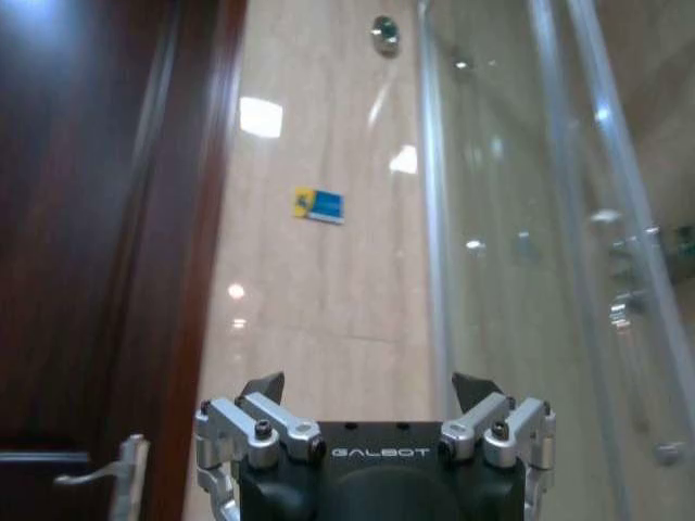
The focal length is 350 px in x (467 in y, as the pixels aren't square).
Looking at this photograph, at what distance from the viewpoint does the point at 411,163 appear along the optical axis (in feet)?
3.124

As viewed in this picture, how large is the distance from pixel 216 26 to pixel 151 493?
3.042 feet

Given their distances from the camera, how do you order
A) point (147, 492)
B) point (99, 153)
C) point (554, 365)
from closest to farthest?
point (554, 365) → point (147, 492) → point (99, 153)

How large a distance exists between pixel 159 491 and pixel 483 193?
775 mm

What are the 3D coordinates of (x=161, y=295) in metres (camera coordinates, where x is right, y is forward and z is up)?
(-0.431, 0.801, -0.052)

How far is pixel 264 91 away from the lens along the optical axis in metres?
0.897

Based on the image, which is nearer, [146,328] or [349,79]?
[146,328]

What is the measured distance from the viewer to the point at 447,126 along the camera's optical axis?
95.4cm

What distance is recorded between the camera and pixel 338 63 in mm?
982

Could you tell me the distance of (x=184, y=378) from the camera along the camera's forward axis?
26.26 inches

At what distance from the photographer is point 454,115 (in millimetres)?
950

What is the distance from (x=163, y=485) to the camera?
0.615 m

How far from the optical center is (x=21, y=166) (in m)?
0.809

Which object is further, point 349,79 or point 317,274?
point 349,79

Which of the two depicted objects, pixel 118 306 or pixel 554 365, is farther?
pixel 118 306

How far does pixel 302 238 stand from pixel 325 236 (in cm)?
5.4

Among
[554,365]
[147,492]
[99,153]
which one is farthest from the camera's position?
[99,153]

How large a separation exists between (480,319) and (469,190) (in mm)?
240

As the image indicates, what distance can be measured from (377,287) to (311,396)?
242 mm

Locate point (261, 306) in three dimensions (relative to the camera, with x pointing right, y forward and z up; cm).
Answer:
(-18.9, 74.9, -6.5)

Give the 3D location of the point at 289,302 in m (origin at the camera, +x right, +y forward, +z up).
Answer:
(-0.132, 0.767, -0.060)

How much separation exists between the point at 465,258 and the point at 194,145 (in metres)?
0.712

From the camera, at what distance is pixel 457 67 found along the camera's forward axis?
3.156 ft
